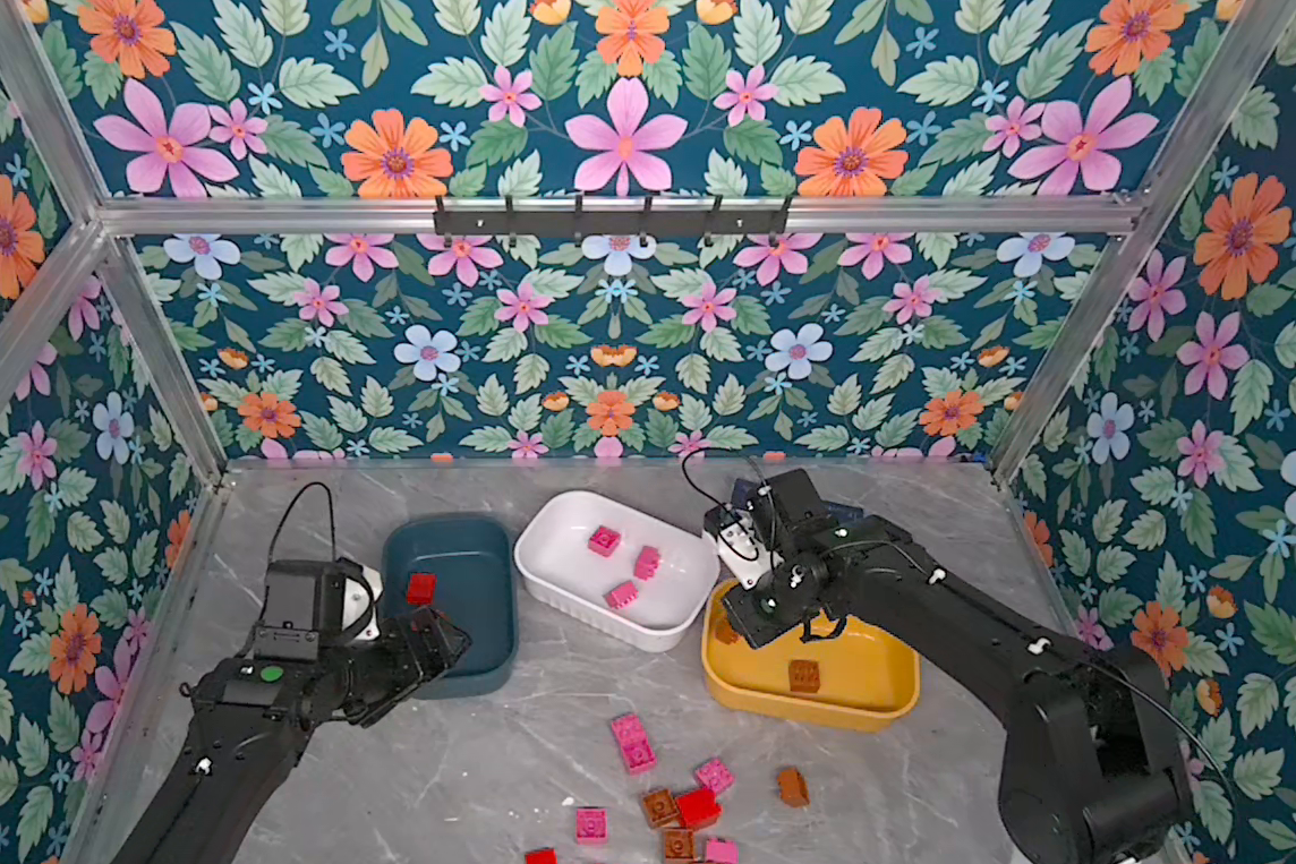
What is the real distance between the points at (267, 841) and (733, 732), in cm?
52.7
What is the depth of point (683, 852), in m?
0.864
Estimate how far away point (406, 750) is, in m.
0.943
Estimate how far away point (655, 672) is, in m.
1.005
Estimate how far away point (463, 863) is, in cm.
86.5
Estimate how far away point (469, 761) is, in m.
0.935
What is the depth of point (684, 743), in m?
0.950
